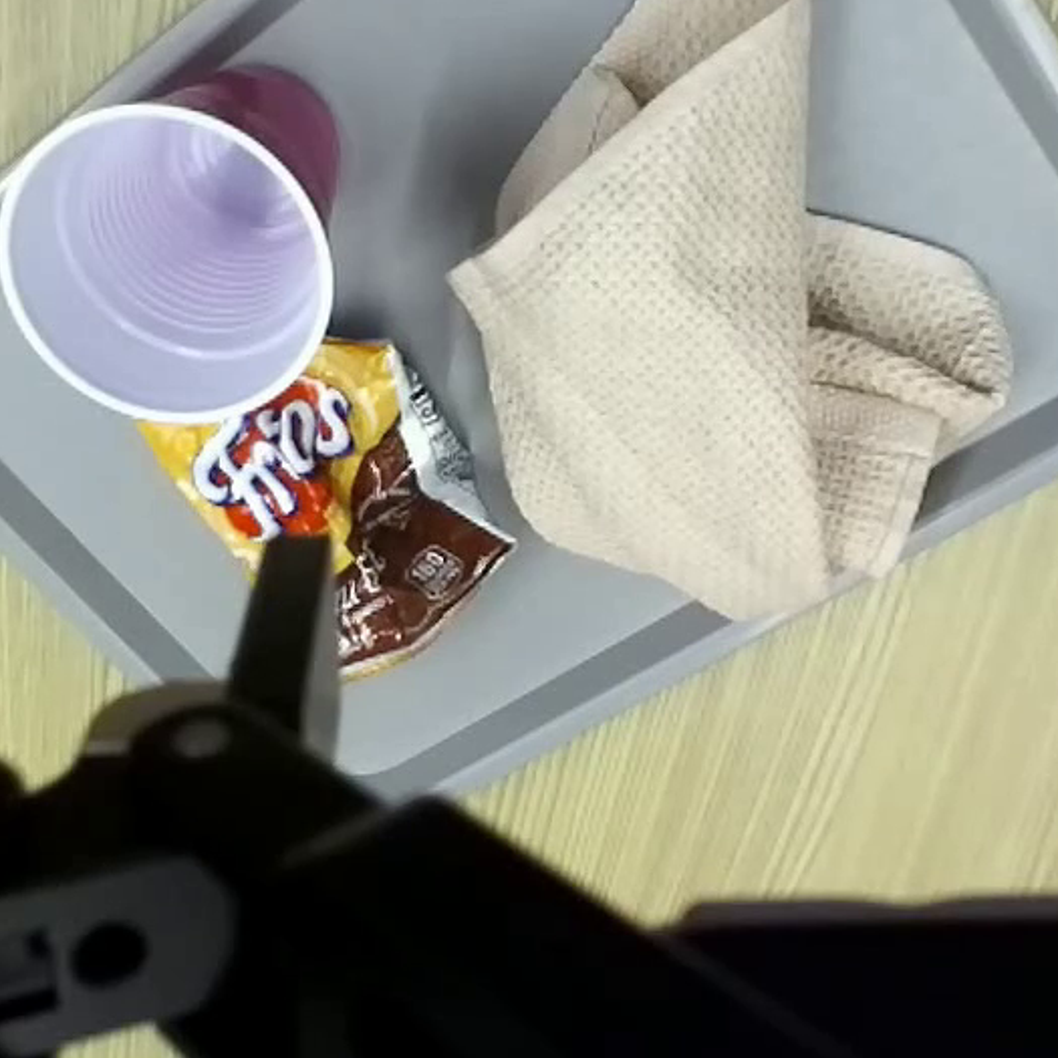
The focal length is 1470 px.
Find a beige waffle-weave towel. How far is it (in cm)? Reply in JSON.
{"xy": [742, 347], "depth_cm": 43.8}
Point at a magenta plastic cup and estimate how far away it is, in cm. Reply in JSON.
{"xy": [162, 216], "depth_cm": 48.9}
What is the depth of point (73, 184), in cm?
42.7
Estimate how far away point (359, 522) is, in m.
0.527
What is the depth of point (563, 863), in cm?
64.2
